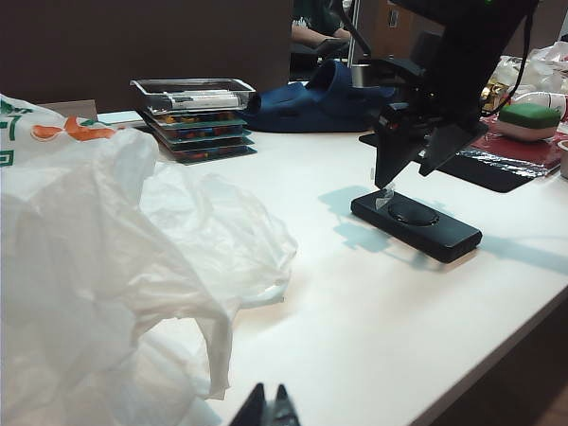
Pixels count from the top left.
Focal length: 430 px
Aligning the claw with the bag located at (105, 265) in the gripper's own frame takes 88 mm left and 34 mm down.
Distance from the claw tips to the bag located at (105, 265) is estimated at 139 mm.
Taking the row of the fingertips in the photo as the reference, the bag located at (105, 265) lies above it.
